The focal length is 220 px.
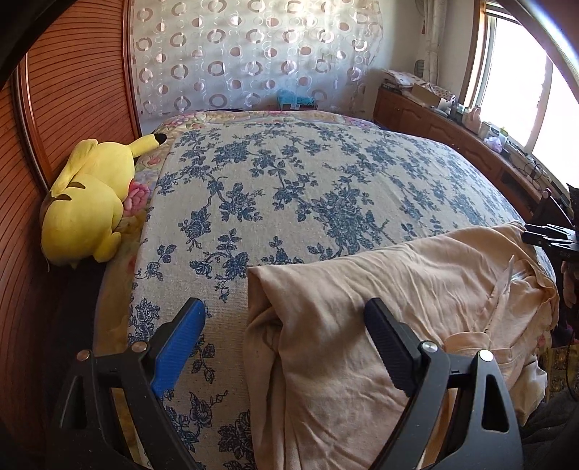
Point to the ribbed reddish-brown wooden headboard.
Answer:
(72, 94)

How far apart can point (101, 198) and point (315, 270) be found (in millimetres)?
521

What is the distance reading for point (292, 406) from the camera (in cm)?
8.8

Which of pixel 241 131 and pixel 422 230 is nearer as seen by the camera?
pixel 422 230

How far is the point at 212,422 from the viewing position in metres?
0.088

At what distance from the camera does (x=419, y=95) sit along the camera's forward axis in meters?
1.327

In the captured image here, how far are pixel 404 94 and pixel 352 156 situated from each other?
1.954 metres

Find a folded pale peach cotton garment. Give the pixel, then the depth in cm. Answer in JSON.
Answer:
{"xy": [338, 325], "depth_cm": 10.6}

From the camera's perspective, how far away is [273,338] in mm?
113

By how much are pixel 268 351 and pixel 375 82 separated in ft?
8.000

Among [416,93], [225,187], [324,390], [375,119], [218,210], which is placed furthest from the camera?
[375,119]

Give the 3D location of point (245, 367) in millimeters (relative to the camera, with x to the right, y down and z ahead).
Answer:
(-20, 66, 105)

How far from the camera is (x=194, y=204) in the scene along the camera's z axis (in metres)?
0.197

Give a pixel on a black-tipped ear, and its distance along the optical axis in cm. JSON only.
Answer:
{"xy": [146, 144], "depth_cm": 54.2}

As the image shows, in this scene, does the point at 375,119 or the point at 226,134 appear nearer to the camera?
the point at 226,134

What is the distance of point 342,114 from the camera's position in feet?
6.172

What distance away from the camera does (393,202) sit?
22.7 centimetres

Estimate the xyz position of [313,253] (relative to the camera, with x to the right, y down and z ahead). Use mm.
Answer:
(23, 8, 171)

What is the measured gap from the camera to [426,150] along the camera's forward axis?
0.379m

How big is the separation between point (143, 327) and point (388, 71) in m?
2.423
